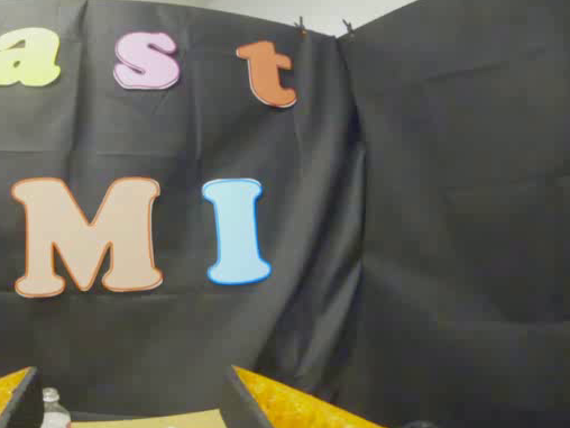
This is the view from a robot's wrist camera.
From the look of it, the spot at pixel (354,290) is 1104 millimeters from the camera.
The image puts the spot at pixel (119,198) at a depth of 822 millimeters.
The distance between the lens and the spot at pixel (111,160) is 842 millimeters.
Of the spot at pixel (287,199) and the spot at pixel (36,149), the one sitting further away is the spot at pixel (287,199).
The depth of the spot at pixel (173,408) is 774 millimeters.
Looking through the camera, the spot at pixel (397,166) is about 1164 millimeters away.
